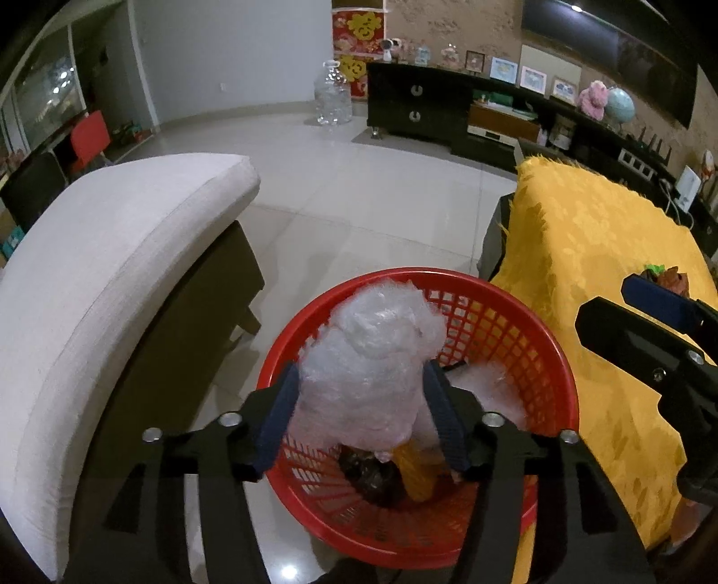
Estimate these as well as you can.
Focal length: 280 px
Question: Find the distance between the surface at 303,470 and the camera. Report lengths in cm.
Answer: 15.2

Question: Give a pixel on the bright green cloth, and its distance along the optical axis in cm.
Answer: No bright green cloth in view.

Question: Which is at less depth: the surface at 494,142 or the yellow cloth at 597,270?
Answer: yellow cloth at 597,270

